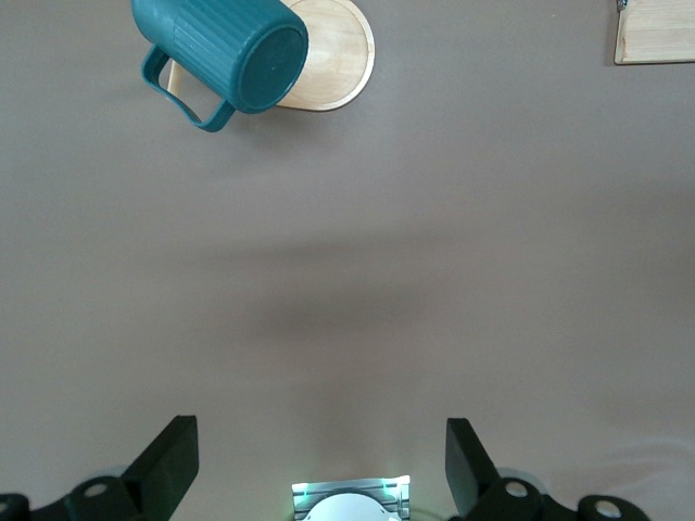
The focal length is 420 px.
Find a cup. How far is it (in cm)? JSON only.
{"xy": [244, 48], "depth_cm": 26.3}
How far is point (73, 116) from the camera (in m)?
0.53
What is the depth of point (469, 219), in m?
0.59
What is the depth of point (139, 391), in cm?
63.7
